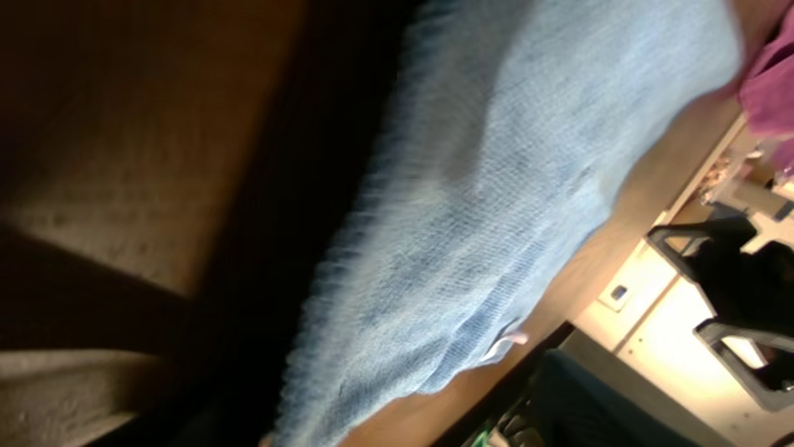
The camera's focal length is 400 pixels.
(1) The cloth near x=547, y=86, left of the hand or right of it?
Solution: Right.
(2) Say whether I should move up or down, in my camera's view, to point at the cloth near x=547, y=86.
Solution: Up.
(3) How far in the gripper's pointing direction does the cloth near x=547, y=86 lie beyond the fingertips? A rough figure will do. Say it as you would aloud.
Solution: Five centimetres.
